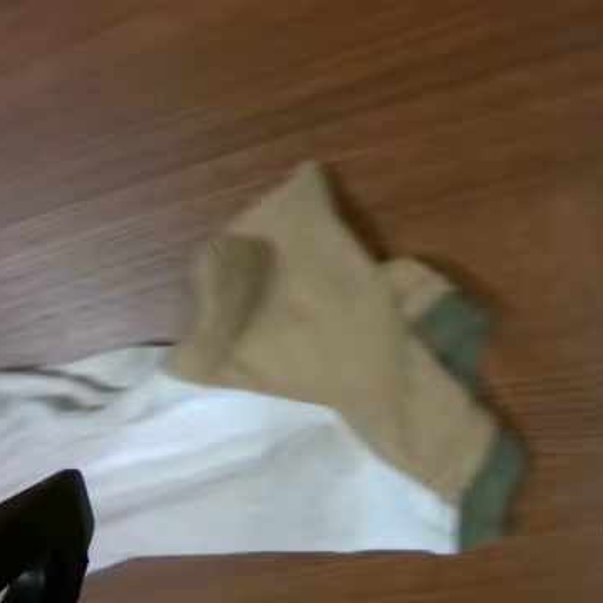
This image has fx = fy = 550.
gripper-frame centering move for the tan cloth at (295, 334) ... left: 28 mm / down: 33 mm
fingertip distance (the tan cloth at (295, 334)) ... 129 mm
